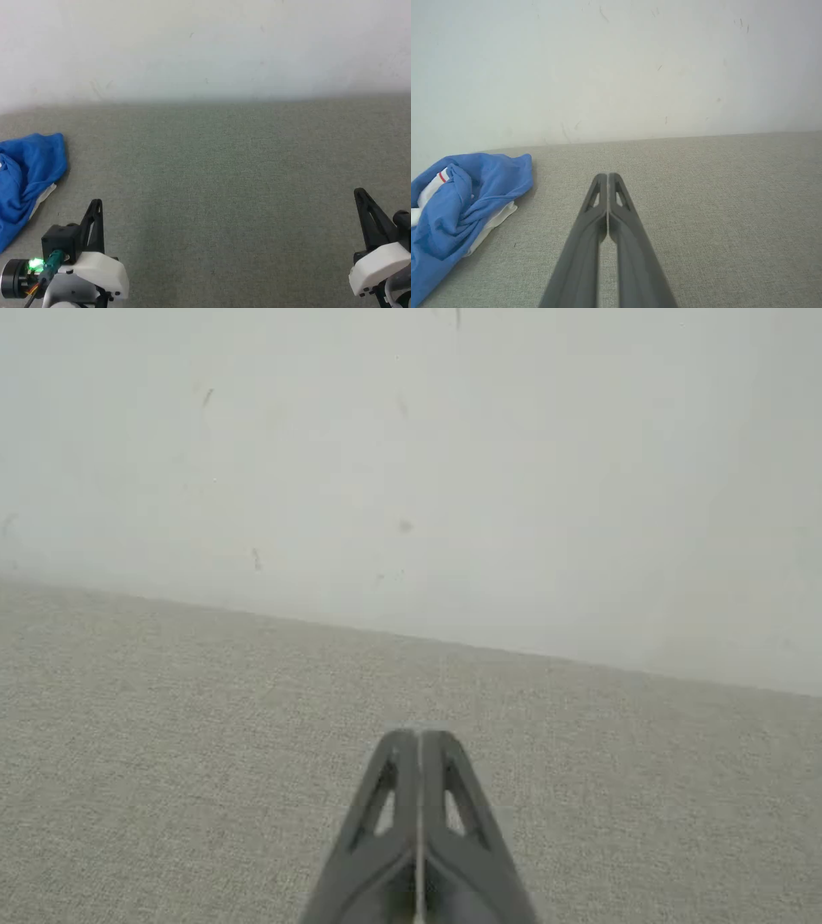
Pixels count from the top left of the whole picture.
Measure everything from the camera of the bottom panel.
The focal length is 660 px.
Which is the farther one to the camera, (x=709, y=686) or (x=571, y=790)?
(x=709, y=686)

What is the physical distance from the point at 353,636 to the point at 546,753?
0.170 meters

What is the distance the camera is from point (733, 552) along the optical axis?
50.1 cm

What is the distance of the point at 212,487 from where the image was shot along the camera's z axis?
54.8cm

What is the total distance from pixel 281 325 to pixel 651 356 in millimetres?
252

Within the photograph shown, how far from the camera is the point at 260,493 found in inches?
21.37

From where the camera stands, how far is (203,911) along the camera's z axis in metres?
0.243

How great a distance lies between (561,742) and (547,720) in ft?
0.073

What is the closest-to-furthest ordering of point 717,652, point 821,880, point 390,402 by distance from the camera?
point 821,880
point 390,402
point 717,652

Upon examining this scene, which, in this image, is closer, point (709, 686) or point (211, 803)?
point (211, 803)

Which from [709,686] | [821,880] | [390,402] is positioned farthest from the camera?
[390,402]

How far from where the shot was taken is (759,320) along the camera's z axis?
16.62 inches

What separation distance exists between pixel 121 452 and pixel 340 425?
186mm

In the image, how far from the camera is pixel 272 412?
0.508 m

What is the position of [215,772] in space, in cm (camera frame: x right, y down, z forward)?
(-9.3, 7.5, 30.9)

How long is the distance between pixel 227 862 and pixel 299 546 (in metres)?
0.339

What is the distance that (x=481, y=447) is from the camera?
0.494 metres

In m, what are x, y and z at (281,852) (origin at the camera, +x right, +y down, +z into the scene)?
(-0.055, 0.099, 0.270)

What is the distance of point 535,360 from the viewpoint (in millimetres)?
457

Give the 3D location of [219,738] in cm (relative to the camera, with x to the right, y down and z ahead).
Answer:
(-9.8, 6.3, 33.4)

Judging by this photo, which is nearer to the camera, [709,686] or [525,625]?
[709,686]

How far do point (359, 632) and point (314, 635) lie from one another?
3.3cm

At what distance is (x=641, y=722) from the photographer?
1.278ft
